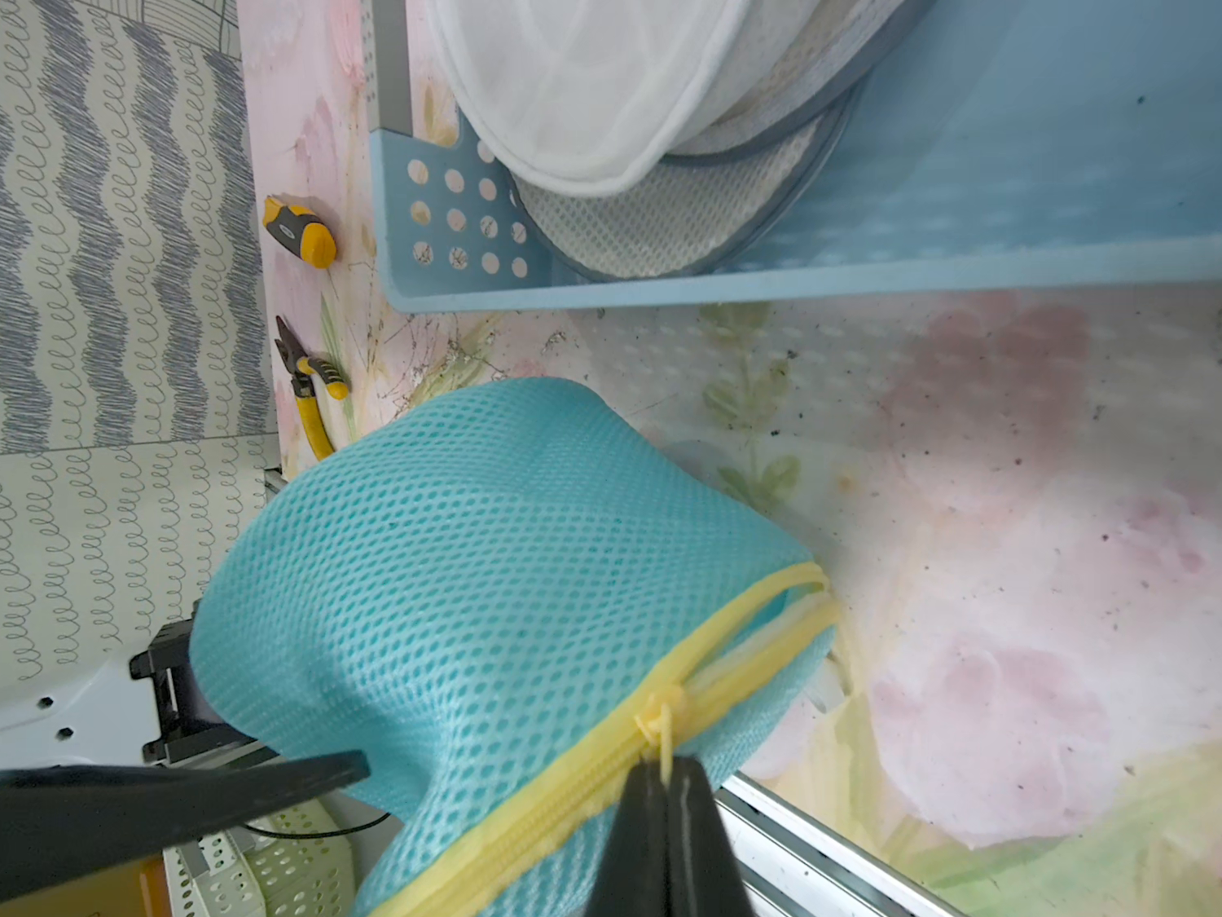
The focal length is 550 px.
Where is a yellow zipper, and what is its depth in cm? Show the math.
Location: (680, 701)
Opposite edges: (562, 755), (606, 808)
Size in pixels = √((606 - 562)² + (808 - 755)²) = 69 px
Physical size ≈ 1.1 cm
Distance from the camera = focal length × physical size / size in pixels = 550 × 1.1 / 69 = 8.8 cm
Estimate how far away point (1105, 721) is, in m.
0.162
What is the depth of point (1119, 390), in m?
0.150
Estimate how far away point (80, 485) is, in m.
0.518
